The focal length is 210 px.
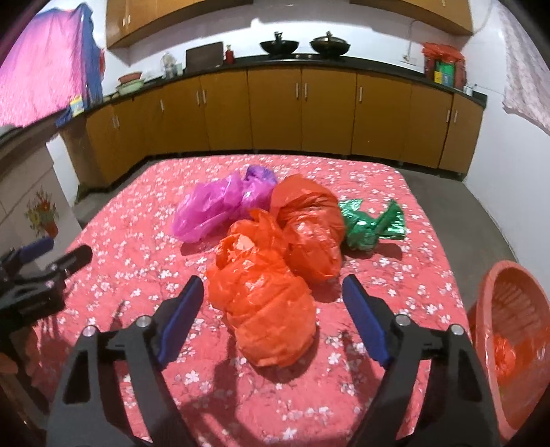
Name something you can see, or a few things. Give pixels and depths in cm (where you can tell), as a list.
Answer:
- green foil wrapper (371, 224): 19.2 cm
- pink bag (210, 210): 21.1 cm
- red plastic basket (516, 296)
- purple scrap (260, 174): 24.2 cm
- red floral cover (138, 275): 19.3 cm
- orange bag (504, 354)

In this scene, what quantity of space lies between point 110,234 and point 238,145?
148.8 centimetres

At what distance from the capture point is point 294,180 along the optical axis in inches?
7.94

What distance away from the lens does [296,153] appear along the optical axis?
158.2 centimetres

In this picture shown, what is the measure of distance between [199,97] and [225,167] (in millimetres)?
1393

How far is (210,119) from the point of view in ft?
4.823

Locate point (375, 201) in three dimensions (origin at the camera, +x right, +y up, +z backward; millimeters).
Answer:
(145, 31, -277)

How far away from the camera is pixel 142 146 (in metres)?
1.672

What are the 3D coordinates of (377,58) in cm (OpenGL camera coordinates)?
(93.3, 148.1, -129.0)

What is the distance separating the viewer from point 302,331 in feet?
0.338

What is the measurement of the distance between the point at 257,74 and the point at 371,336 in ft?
5.131

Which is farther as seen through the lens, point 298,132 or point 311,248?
point 298,132

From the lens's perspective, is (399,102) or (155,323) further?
(399,102)

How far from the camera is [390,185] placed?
30.7 cm

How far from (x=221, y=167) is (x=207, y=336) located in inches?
12.23

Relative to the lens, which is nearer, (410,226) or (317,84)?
(410,226)

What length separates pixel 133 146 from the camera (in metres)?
1.557

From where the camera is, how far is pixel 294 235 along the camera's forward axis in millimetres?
158
